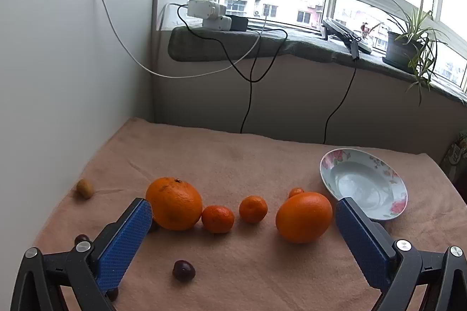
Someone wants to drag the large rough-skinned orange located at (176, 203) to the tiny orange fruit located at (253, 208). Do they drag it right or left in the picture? Right.
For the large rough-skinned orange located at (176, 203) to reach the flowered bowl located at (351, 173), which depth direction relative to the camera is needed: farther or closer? Farther.
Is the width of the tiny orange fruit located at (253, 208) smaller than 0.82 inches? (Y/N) N.
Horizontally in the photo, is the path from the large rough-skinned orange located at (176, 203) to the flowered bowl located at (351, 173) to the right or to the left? Right.
